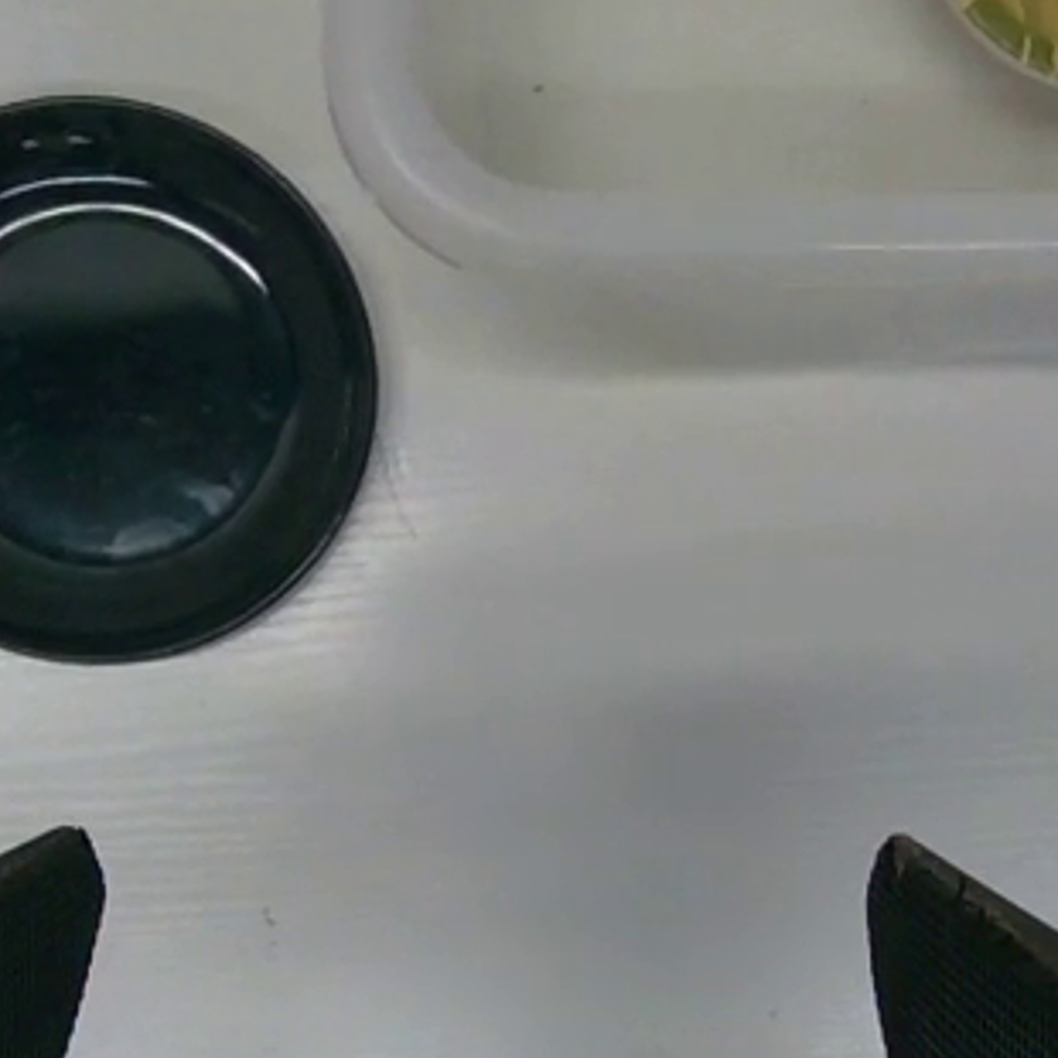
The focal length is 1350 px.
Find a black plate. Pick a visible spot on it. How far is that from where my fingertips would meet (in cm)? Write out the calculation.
Where the fingertips would meet: pixel (474, 855), depth ≈ 14.9 cm
Black plate: pixel (93, 353), depth ≈ 36.6 cm
Forward = object depth - fingertip depth = 36.6 - 14.9 = 21.7 cm
Right of the fingertips ≈ -11.3 cm
Down from the fingertips ≈ -11.3 cm
Distance = sqrt(forward^2 + right^2 + down^2) = sqrt(21.7^2 + (-11.3)^2 + (-11.3)^2) = 26.9 cm
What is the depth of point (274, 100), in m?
0.369
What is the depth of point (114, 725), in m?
0.381
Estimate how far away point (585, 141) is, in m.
0.379
